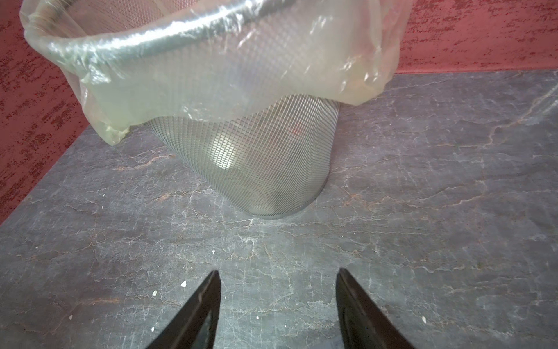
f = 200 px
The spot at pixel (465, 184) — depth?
11.7 in
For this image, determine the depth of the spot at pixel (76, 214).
16.4 in
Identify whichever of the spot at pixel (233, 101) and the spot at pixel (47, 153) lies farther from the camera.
The spot at pixel (47, 153)
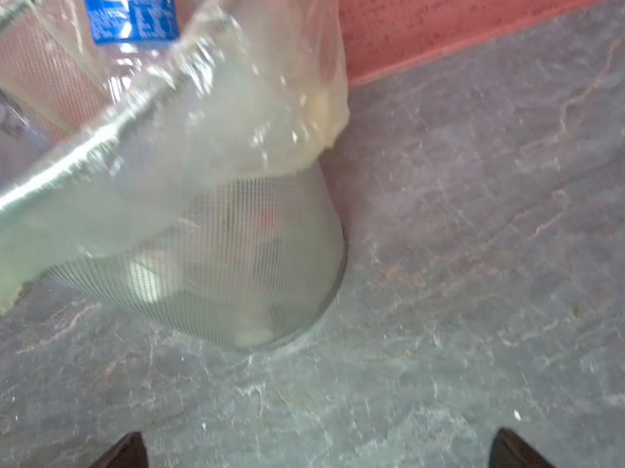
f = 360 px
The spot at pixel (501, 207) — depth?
14.6 in
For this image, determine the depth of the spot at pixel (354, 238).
16.3 in
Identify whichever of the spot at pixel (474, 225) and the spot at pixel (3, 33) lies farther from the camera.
The spot at pixel (474, 225)
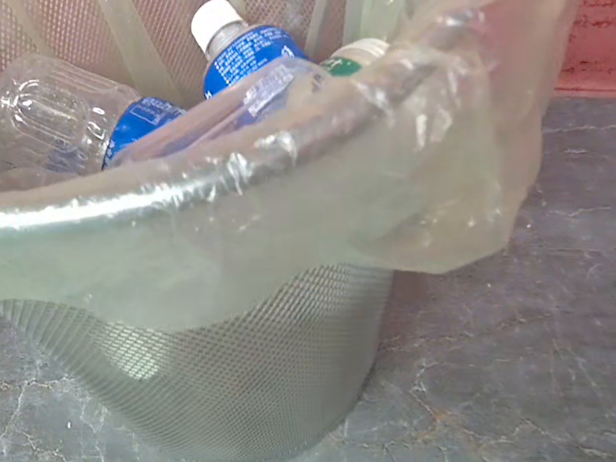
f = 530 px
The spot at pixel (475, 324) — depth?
16.0 in
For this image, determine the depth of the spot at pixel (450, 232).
6.7 in
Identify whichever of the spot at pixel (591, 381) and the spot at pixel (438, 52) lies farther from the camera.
The spot at pixel (591, 381)
